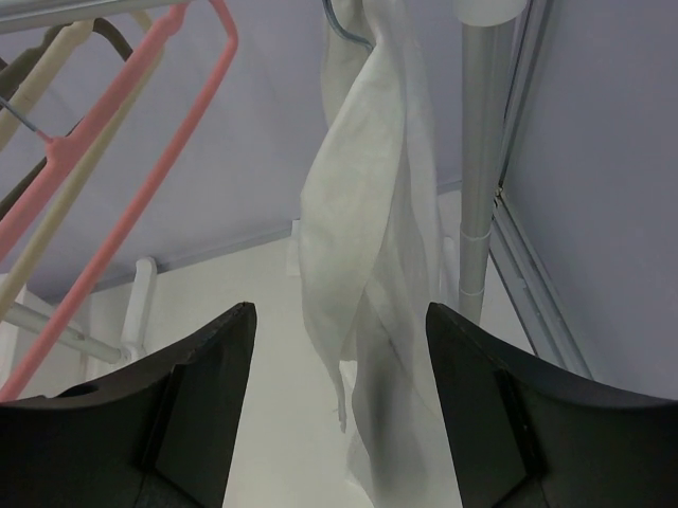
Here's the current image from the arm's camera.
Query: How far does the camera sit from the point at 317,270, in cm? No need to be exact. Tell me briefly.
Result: The point at 317,270 is at a depth of 16 cm.
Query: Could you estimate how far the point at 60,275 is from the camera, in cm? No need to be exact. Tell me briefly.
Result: Seen from the camera, the point at 60,275 lies at a depth of 72 cm.
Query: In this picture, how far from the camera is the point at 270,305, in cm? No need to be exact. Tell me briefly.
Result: The depth of the point at 270,305 is 68 cm.
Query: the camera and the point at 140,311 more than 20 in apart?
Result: Yes.
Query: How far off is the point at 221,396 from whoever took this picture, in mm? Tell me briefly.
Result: Seen from the camera, the point at 221,396 lies at a depth of 112 mm.
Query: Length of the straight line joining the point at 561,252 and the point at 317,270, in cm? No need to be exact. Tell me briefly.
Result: The 3D distance between the point at 561,252 and the point at 317,270 comes to 56 cm.
